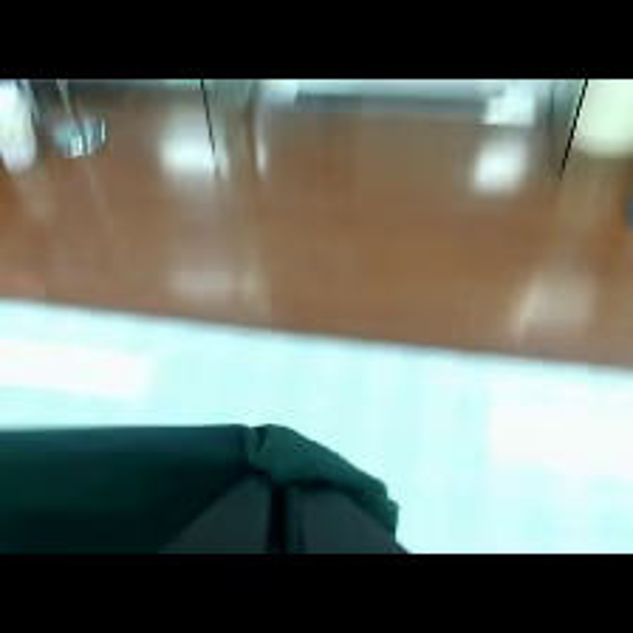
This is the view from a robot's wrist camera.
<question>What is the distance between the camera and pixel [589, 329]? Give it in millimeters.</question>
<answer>879</answer>
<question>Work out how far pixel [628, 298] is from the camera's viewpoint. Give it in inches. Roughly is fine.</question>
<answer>36</answer>
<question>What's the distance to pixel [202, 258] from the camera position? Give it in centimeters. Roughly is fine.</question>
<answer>103</answer>
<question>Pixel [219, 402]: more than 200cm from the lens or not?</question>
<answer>no</answer>
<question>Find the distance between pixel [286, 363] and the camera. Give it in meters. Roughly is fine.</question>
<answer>0.88</answer>
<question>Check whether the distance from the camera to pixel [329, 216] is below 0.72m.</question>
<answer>no</answer>
